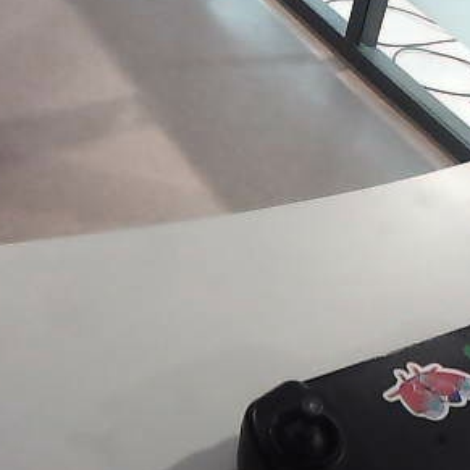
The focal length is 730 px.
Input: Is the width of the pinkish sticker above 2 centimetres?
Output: yep
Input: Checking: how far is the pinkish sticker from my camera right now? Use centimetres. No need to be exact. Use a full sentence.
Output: From the viewpoint of this photo, the pinkish sticker is 35 centimetres away.
